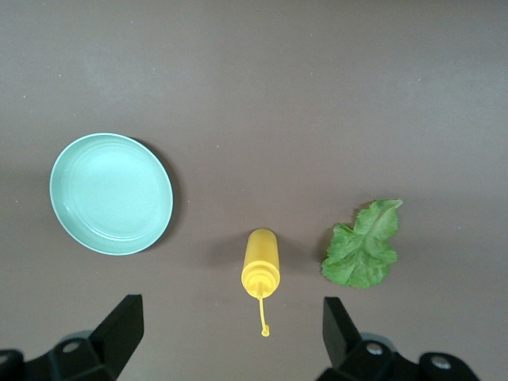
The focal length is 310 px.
Give the sideways, vertical and forward/back distances from the fingertips to the mint green plate near (112, 194). Give it in inches.
Left by 8.7 in, up by 0.6 in, forward by 13.5 in.
whats the distance to the yellow squeeze bottle near (262, 273) from the gripper fingers
Give it in inches.
Approximately 6.7 in.
In gripper-forward terms, how far away is the green lettuce leaf near (360, 254) from the tips? Give it in inches.
Approximately 12.8 in.
How far is the green lettuce leaf near (360, 254) laterally from where the fingertips are? Give it in inches.
Right by 7.3 in.
